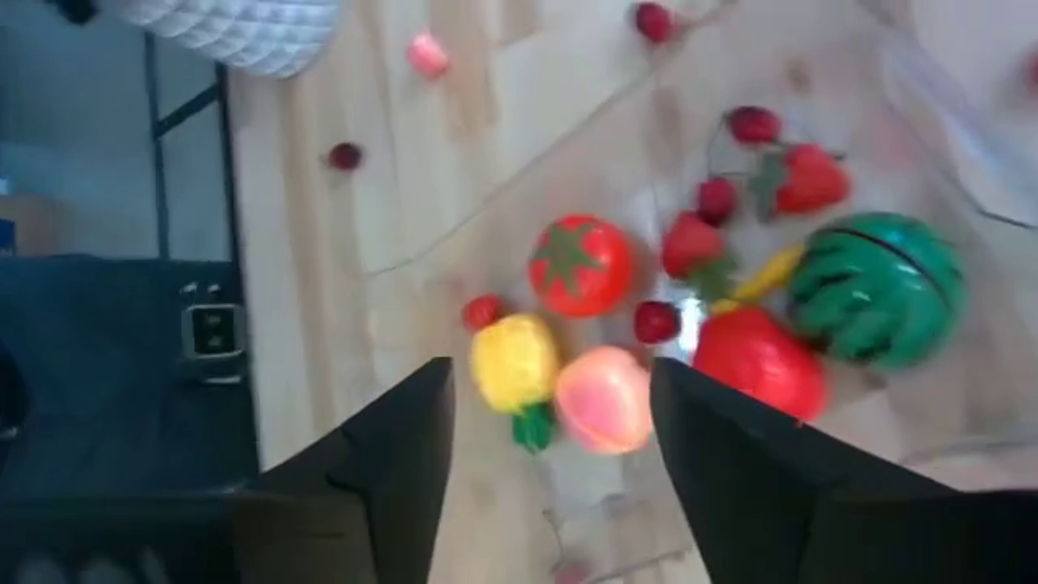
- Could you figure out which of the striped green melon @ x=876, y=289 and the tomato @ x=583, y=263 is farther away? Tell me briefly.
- The tomato is farther.
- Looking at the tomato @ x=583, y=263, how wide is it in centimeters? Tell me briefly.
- About 5.1 centimetres across.
